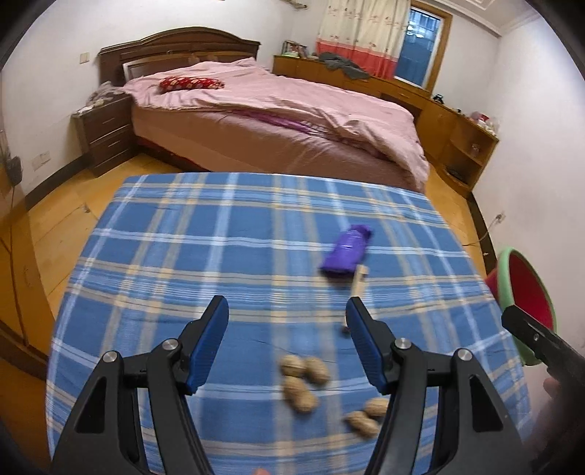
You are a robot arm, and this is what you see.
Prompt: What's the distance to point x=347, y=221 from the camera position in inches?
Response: 11

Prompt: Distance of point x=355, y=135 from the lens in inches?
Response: 29

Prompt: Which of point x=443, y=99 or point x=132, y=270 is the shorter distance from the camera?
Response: point x=132, y=270

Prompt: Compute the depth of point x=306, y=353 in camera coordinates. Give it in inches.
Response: 7

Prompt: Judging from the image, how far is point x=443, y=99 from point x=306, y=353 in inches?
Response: 142

